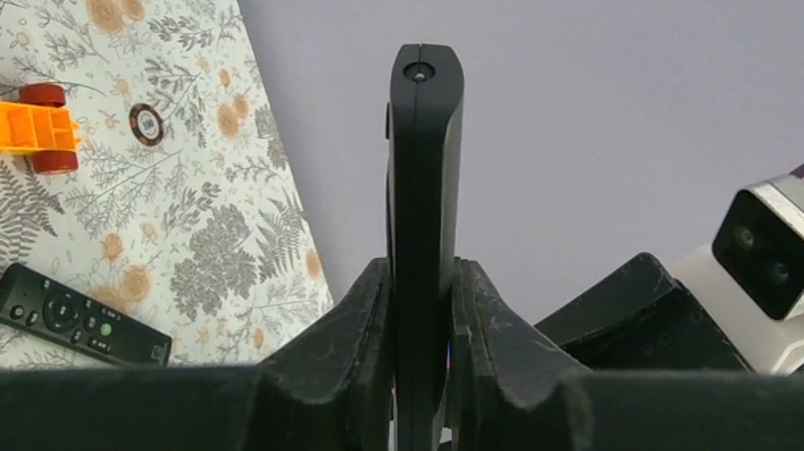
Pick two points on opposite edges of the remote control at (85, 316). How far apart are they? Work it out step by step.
Real size ≈ 3.6 cm
Edges: (71, 348), (93, 300)
Apparent size = √((93 - 71)² + (348 - 300)²) = 53 px
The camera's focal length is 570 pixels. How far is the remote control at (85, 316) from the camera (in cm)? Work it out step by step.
Depth = focal length · real size / apparent size = 570 · 3.6 / 53 = 38.7 cm
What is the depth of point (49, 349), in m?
0.39
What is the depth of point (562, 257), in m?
0.79
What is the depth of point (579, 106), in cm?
71.9
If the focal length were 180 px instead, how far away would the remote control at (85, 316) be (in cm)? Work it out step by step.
Depth = focal length · real size / apparent size = 180 · 3.6 / 53 = 12.2 cm
